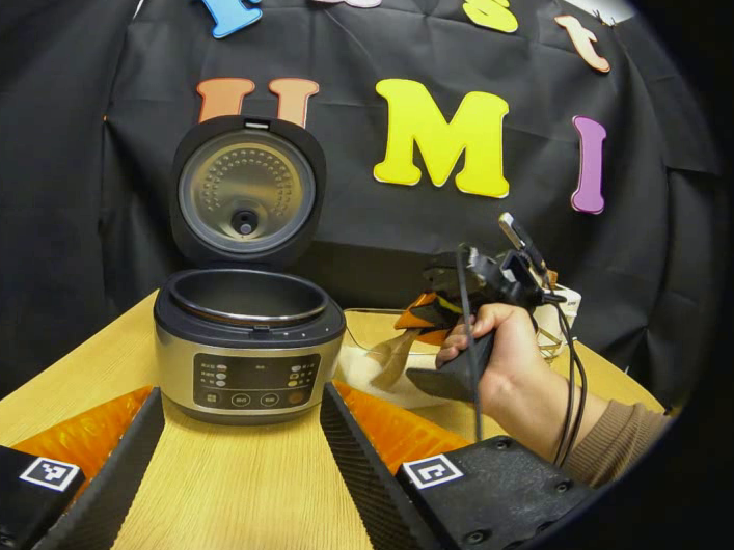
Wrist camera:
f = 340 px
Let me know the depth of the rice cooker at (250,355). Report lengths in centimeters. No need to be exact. 25 centimetres
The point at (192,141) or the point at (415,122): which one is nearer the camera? the point at (192,141)
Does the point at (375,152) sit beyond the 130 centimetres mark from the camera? no
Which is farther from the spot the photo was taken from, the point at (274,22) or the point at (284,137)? the point at (274,22)
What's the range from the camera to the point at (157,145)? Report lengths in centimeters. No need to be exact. 63 centimetres
